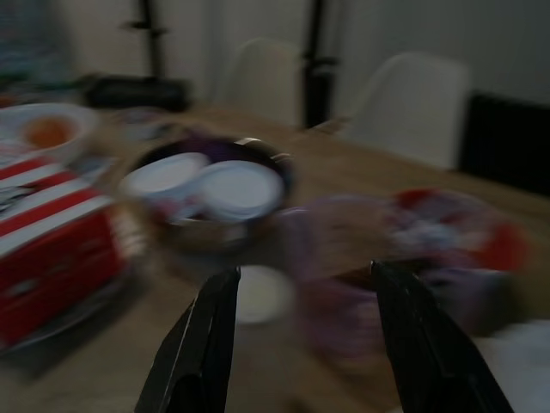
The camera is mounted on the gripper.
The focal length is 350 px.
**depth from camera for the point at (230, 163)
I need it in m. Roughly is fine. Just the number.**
0.40

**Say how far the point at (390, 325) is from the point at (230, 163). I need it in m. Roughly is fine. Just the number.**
0.33

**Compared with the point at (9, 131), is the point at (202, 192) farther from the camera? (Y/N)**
N.

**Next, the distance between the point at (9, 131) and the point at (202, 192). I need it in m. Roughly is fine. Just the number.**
0.42

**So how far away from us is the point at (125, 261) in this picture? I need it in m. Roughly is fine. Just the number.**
0.38

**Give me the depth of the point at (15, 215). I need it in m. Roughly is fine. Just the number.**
0.30

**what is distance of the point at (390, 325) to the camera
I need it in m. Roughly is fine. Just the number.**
0.09

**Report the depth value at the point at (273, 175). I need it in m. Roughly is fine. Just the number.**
0.40

